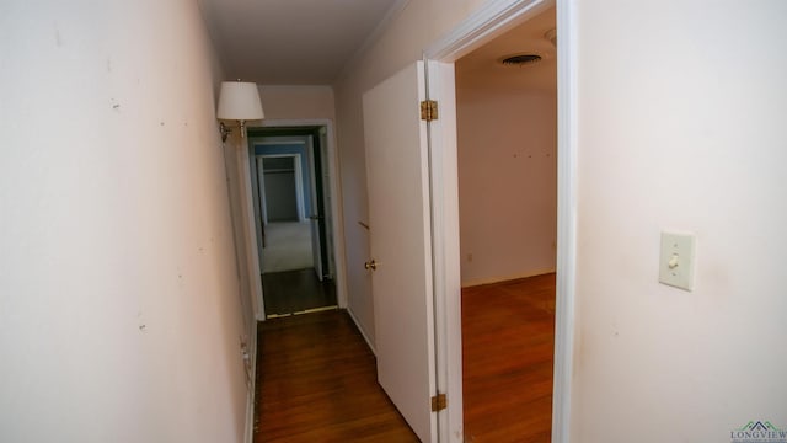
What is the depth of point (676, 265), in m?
0.737
